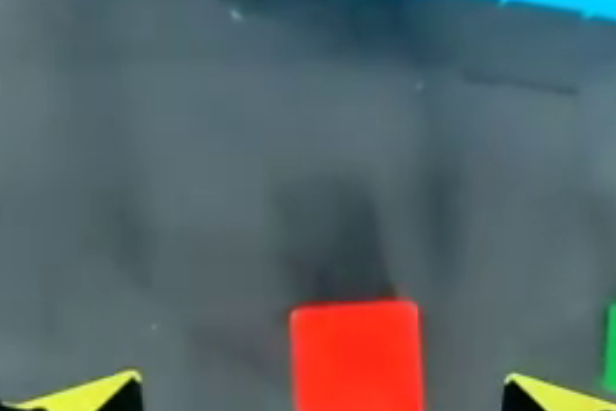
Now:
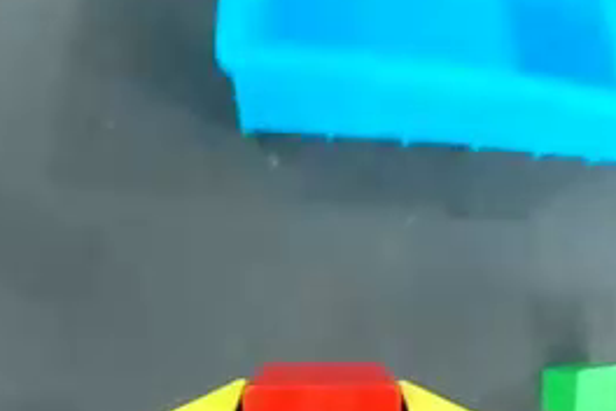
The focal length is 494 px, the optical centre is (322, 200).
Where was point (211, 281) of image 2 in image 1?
[150, 167]
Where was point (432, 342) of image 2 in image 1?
[454, 255]
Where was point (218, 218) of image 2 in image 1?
[164, 87]
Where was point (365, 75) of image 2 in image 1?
out of view
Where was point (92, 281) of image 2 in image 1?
[14, 174]
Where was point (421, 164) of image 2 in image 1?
[435, 19]
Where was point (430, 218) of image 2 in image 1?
[449, 86]
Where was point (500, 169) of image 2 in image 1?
[542, 32]
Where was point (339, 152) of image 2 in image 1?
[325, 4]
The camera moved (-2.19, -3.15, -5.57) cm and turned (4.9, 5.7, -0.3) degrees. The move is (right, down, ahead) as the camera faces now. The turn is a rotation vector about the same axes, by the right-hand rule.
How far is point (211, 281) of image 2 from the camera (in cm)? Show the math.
Same point in image 1: (150, 167)
Lens distortion: too large to triangulate
Depth by eye ≈ 19.7 cm
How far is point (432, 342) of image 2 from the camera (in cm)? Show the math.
Same point in image 1: (454, 255)
Lens distortion: too large to triangulate
Depth by eye ≈ 20.3 cm
